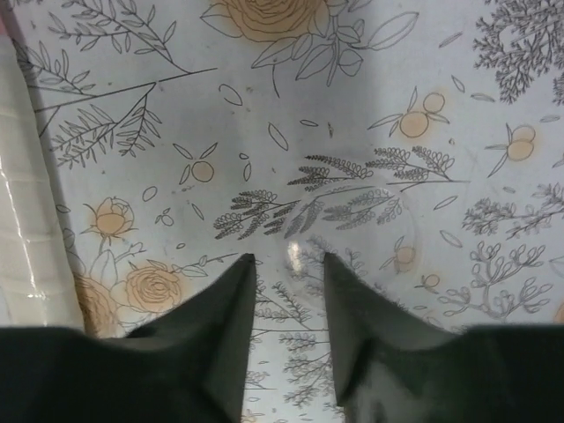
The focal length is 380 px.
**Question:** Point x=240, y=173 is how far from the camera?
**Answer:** Maybe 16.2 centimetres.

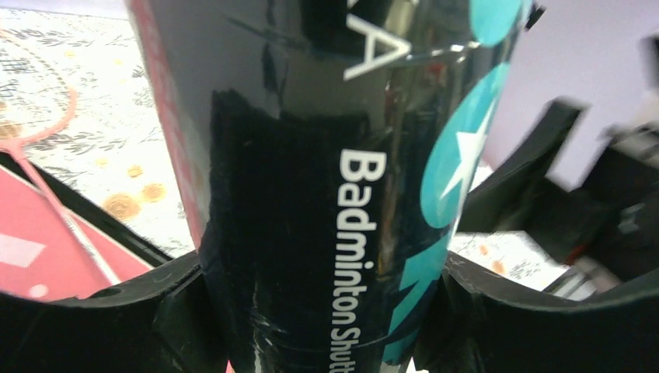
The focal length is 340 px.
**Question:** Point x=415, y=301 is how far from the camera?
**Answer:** Maybe 8.1 centimetres.

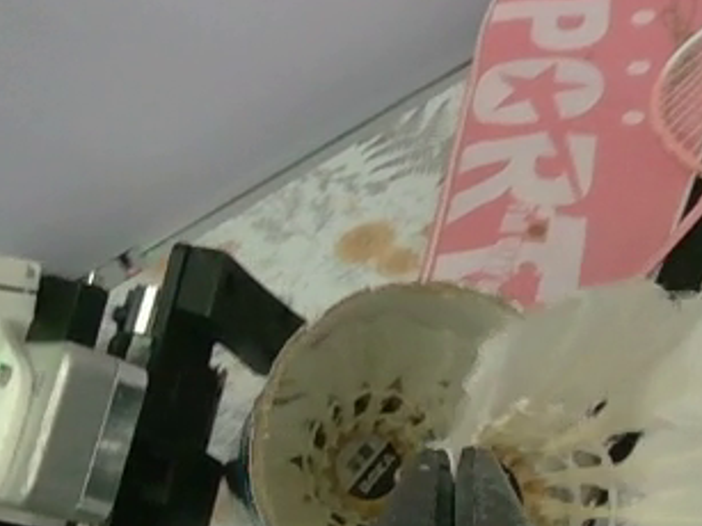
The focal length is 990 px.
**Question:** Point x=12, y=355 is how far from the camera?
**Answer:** Maybe 24.9 centimetres.

